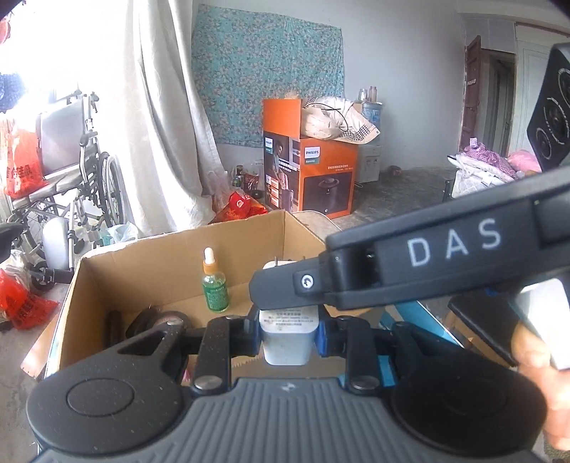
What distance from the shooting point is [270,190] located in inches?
70.22

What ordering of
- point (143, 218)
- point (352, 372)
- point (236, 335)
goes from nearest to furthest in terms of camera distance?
point (352, 372)
point (236, 335)
point (143, 218)

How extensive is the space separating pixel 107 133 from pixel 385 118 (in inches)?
95.70

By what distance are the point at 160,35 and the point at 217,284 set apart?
3.829ft

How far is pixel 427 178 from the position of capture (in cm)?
260.9

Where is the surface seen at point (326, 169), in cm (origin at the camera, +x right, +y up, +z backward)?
(22.3, 41.3, -149.1)

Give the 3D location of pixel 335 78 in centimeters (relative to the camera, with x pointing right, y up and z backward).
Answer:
(41.8, 140.8, -197.7)

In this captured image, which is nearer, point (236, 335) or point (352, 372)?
point (352, 372)

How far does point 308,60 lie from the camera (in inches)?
71.17

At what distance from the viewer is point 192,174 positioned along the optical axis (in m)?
1.324

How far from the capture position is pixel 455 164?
4.282ft

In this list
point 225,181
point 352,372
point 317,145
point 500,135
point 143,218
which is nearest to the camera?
point 352,372

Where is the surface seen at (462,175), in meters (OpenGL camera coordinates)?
(1.017, 0.382, -1.276)

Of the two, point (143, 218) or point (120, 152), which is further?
point (143, 218)

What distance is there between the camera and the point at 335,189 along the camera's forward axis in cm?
159.9

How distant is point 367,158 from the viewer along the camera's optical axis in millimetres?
2226

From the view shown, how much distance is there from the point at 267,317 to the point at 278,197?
1629mm

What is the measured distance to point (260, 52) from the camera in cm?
163.2

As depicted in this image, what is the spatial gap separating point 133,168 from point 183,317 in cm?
107.0

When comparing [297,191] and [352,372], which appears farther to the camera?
[297,191]

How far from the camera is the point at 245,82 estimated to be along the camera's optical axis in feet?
5.600

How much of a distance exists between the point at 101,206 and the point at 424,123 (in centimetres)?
322.3

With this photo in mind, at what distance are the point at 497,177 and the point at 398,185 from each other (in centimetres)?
126.7
